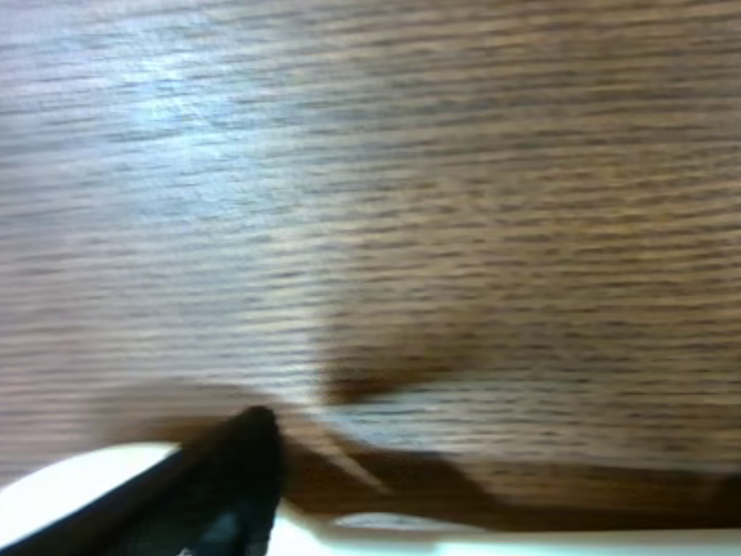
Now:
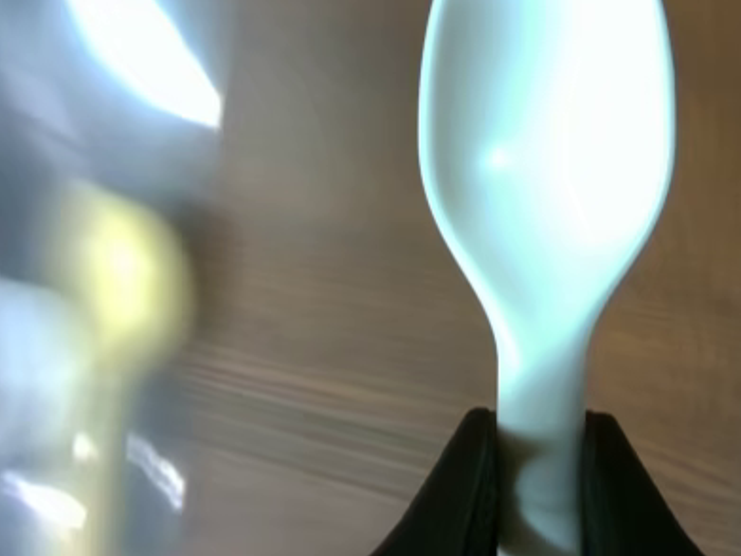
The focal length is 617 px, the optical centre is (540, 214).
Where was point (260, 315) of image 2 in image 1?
out of view
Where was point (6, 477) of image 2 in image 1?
out of view
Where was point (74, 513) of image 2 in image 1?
out of view
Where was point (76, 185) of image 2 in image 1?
out of view
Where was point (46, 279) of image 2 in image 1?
out of view
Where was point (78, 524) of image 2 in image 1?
out of view
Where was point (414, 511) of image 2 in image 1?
on the gripper
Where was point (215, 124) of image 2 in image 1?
out of view
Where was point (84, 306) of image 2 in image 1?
out of view
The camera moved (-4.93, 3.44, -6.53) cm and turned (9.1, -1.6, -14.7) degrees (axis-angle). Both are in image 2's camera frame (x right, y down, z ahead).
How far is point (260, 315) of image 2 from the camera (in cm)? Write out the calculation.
Same point in image 1: out of view, so can't triangulate
Estimated depth: about 18.2 cm
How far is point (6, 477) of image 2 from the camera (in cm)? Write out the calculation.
Same point in image 1: out of view, so can't triangulate
Estimated depth: about 20.1 cm
